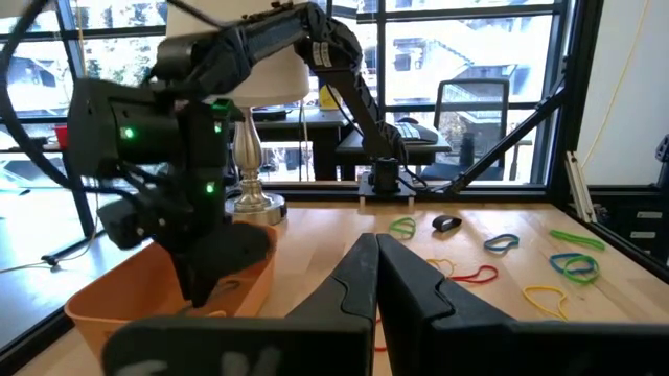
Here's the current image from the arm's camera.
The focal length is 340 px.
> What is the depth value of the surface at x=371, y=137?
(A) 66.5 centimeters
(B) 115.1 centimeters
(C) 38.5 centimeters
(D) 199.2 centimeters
(A)
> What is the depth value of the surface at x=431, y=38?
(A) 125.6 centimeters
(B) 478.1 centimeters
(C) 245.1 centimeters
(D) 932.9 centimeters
(C)
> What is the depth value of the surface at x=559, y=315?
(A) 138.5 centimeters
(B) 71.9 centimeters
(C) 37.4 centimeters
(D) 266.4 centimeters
(C)
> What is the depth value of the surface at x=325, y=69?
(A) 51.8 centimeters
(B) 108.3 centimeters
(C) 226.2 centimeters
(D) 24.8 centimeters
(A)
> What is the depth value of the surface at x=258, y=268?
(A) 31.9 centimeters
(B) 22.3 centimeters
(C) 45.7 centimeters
(C)
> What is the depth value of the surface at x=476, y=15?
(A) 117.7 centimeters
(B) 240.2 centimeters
(B)
